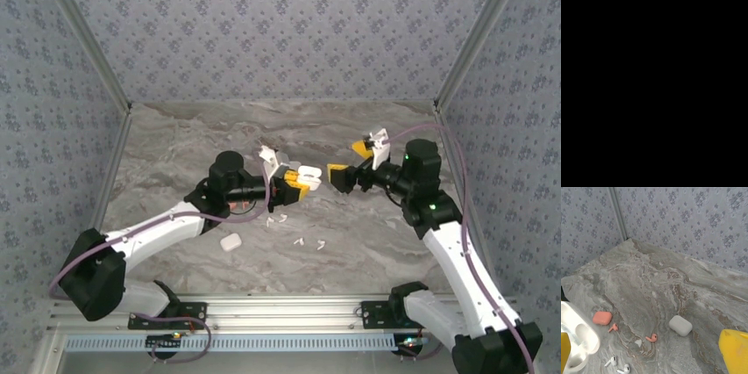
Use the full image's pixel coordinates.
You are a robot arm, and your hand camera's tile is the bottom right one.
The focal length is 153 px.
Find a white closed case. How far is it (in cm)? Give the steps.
Pixel: (680, 325)
Endpoints: (671, 319), (689, 332)
Apparent size = sqrt((689 - 671)^2 + (332 - 319)^2) = 22 px
True size ≈ 5.8 cm
Depth = focal length * true size / apparent size = 153 * 5.8 / 22 = 40.3 cm
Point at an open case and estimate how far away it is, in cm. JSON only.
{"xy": [572, 335], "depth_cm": 13.5}
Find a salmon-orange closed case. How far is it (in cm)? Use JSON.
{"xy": [602, 318], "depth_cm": 47.4}
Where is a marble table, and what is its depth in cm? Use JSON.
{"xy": [673, 285], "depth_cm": 55.2}
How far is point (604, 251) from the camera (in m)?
0.910
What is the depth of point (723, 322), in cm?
41.0
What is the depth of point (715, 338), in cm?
38.3
